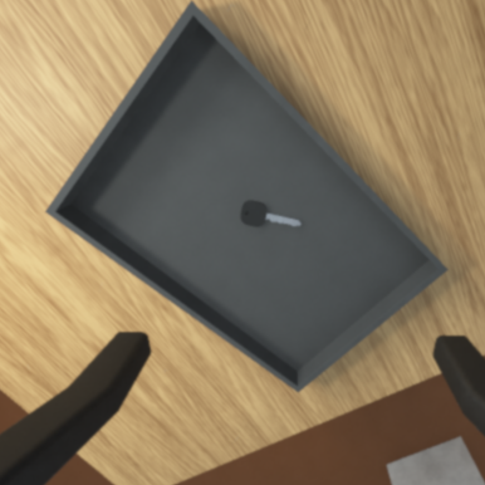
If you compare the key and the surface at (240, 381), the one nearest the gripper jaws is the key.
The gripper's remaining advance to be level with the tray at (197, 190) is 9.9 inches.
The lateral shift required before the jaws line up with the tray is 3.5 inches left.
